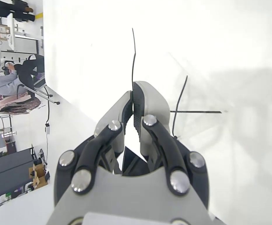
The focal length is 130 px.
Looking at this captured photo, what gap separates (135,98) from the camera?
0.116 meters

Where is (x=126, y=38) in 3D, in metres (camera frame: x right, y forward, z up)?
(-0.019, 0.234, 0.148)

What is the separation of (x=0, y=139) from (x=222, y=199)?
6361mm

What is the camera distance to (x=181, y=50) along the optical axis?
0.172m

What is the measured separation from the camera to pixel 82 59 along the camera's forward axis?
366 millimetres

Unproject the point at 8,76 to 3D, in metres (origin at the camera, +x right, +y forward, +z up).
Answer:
(-2.161, 2.060, 0.608)

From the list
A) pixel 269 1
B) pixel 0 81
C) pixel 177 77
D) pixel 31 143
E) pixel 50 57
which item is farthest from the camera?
pixel 31 143

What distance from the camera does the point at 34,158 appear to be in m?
4.104

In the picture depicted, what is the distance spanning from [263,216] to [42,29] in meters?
3.796

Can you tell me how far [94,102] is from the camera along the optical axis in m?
0.363

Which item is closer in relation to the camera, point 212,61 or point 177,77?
point 212,61

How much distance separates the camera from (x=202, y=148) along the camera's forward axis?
0.189 metres

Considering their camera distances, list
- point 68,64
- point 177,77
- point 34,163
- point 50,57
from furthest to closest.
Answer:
point 34,163 > point 50,57 > point 68,64 > point 177,77

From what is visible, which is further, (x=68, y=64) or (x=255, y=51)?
(x=68, y=64)

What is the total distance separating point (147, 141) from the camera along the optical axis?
91 mm

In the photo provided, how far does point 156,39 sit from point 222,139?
166 mm

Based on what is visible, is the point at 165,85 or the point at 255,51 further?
the point at 165,85

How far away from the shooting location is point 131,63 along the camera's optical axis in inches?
9.51

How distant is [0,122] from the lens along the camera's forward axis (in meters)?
4.319

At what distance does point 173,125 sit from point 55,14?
0.603 m

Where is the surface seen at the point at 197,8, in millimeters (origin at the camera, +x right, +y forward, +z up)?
(79, 145, 132)

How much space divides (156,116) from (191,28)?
139 millimetres

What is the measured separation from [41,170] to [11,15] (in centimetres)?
381.6
